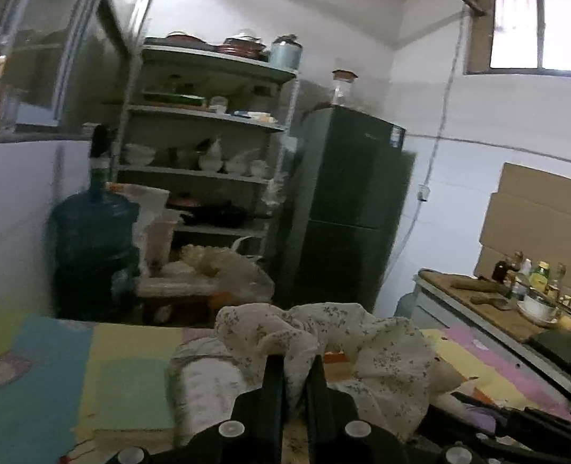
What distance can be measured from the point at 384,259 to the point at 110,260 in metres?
1.875

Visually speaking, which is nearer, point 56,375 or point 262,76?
point 56,375

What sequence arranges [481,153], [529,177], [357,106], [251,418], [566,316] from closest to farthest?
1. [251,418]
2. [566,316]
3. [529,177]
4. [481,153]
5. [357,106]

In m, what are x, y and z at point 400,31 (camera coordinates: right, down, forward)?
(0.971, -1.817, 2.364)

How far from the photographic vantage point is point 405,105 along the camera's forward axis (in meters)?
2.283

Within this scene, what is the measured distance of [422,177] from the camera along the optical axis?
2085mm

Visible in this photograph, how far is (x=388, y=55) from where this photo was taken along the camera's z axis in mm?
2430

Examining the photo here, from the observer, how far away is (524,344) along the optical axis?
77.9cm

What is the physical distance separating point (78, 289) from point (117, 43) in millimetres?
1485

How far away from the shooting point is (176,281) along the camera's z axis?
1015mm

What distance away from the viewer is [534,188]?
1.273m

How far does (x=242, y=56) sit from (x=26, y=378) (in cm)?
199.8

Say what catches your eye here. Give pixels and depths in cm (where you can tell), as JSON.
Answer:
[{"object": "dark fridge", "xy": [347, 207], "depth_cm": 203.2}, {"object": "counter", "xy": [500, 315], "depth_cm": 96.4}, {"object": "metal shelf", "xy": [204, 133], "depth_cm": 202.4}, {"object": "pastel foam mat", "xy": [34, 388], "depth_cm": 25.1}, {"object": "blue water jug", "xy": [95, 234]}, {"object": "cream floral cloth", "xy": [353, 351], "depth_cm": 13.1}]

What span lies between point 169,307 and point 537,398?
0.999 m

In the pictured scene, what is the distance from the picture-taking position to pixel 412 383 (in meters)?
0.112

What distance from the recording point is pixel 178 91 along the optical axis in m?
1.952

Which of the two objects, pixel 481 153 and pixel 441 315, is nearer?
pixel 441 315

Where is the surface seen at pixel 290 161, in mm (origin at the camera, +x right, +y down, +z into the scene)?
(30, -501, 2282)
